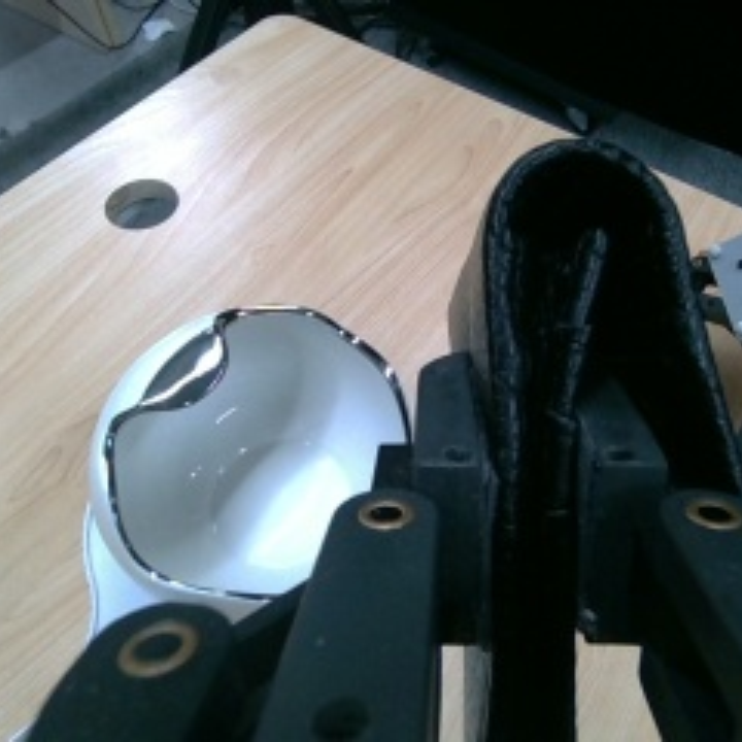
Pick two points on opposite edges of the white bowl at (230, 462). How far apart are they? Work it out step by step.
Real span ≈ 13.1 cm
Edges: (136, 584), (329, 319)
Span in the image = √((329 - 136)² + (584 - 319)²) = 328 px
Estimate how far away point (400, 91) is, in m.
0.548
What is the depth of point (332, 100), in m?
0.537
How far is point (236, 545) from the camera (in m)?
0.326
